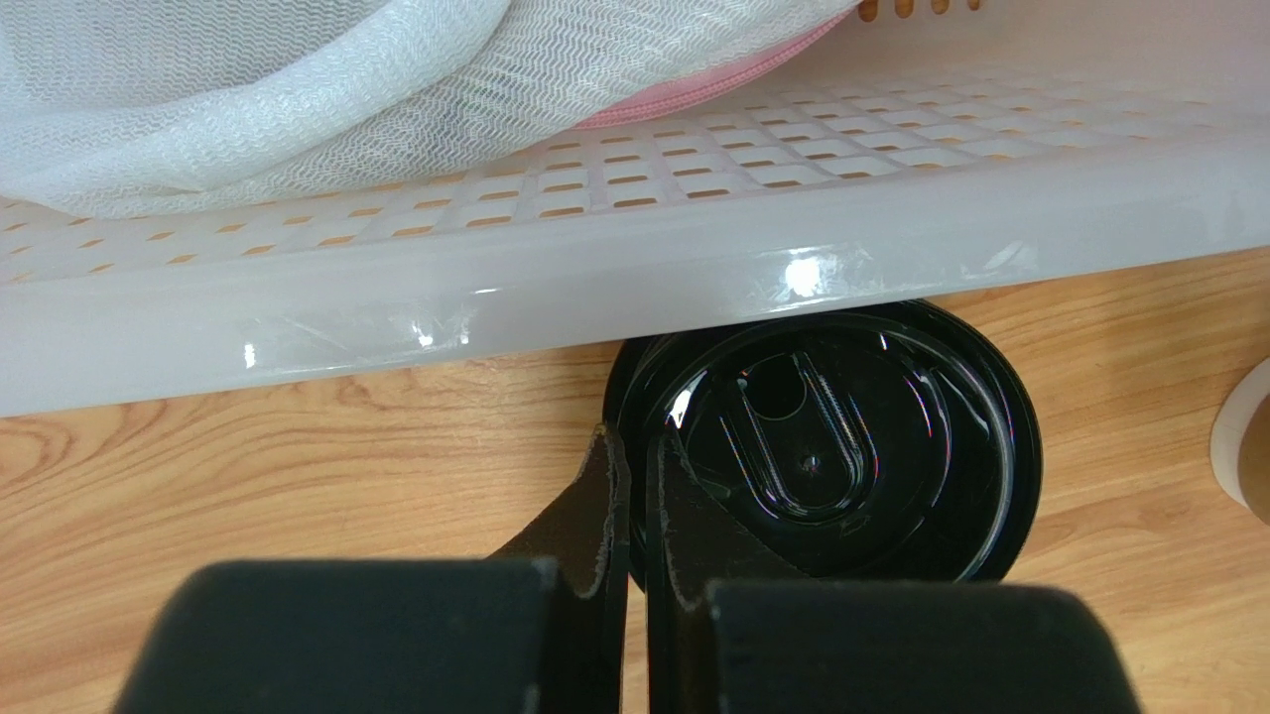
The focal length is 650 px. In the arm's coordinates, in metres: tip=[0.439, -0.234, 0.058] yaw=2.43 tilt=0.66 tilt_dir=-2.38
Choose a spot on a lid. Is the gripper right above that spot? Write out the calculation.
Lid: pixel (835, 446)
Going straight down, the gripper lands at: (630, 394)
Offset right in the picture ≈ 0.043 m
Offset up in the picture ≈ 0.003 m
Picture right, in the arm's axes = (cos(yaw), sin(yaw)) = (cos(2.43), sin(2.43)) = (-0.757, 0.653)
Picture up, in the arm's axes = (-sin(yaw), cos(yaw)) = (-0.653, -0.757)
Move = offset right · picture right + offset up · picture up = 0.043 · (-0.757, 0.653) + 0.003 · (-0.653, -0.757) = (-0.035, 0.026) m
Goal = tip + move = (0.439, -0.234) + (-0.035, 0.026) = (0.404, -0.208) m
Distance to move = √((-0.035)² + 0.026²) = 0.044 m
Lined up (within 0.02 m)? 0.044 ≥ 0.02, so no
